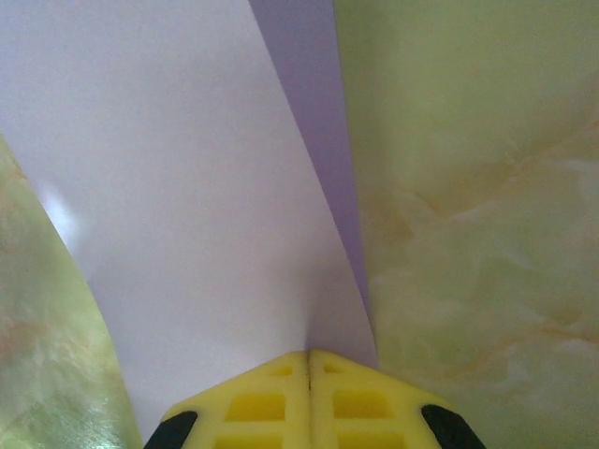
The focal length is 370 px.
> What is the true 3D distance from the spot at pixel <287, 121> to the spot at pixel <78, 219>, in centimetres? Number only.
8.9
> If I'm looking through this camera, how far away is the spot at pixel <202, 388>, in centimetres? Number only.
11.6
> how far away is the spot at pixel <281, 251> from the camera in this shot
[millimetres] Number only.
87
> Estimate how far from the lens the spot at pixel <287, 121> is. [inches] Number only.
3.1
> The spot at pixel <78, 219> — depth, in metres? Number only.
0.124
